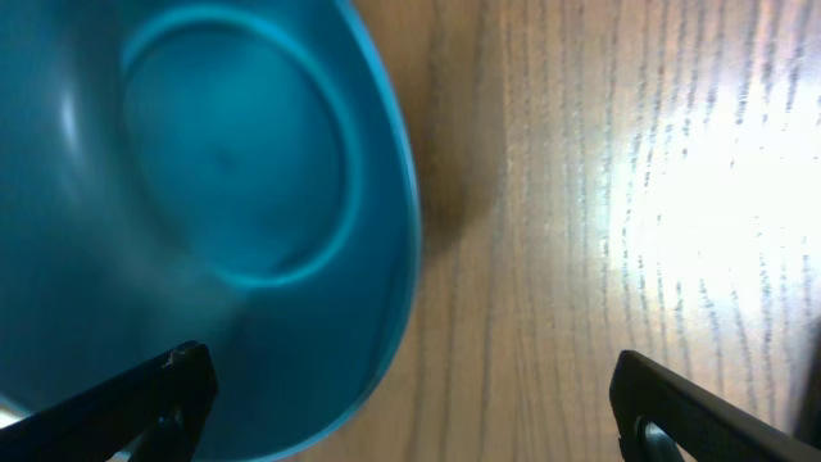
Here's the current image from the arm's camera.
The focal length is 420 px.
The lateral and vertical move bringing the gripper in line with the light blue cup is 3.1 inches left and 0.4 inches up.
In the gripper's forward direction, the gap from the tips to the light blue cup measures 3.3 inches.
